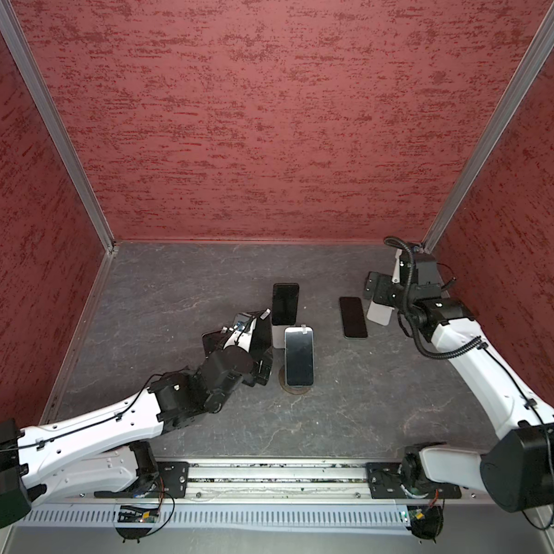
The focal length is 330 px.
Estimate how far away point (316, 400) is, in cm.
87.8
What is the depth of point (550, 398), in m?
0.759
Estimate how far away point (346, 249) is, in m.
1.223
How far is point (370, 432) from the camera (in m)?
0.830
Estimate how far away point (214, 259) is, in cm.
119.0
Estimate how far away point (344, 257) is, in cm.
120.2
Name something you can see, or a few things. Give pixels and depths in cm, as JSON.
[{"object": "rear black phone", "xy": [285, 302], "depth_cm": 109.4}]
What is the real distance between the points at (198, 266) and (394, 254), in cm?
70.8
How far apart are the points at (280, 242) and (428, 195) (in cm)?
52.3
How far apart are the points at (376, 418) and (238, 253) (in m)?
0.676
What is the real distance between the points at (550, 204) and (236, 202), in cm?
82.3
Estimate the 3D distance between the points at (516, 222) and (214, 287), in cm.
86.5
